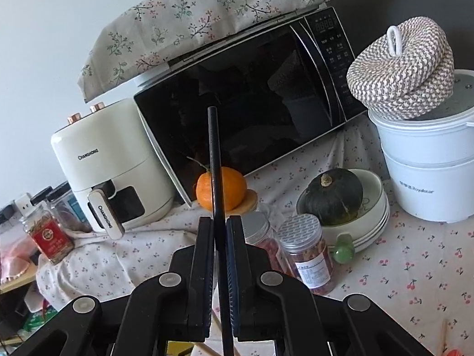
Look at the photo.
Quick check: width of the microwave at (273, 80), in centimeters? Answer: About 25.8 cm
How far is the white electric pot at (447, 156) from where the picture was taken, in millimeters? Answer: About 277 mm
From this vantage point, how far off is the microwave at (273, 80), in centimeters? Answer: About 52.5 cm
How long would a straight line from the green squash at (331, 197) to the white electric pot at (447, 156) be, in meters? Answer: About 0.187 m
